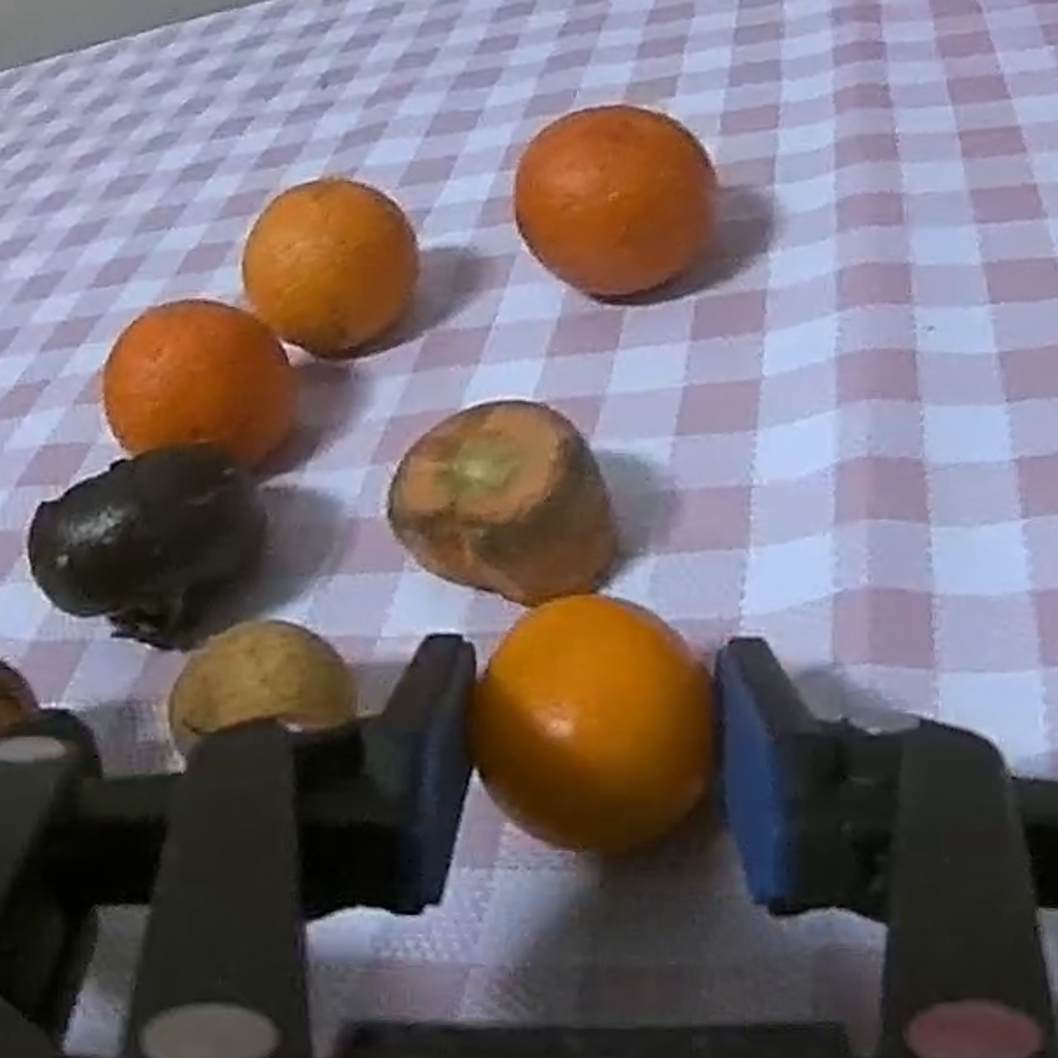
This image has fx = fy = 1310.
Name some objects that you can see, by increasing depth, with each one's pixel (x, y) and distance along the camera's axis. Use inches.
1. brown potato: [250, 671]; 6.8 in
2. brown potato: [511, 501]; 7.7 in
3. dark purple vegetable: [147, 544]; 8.0 in

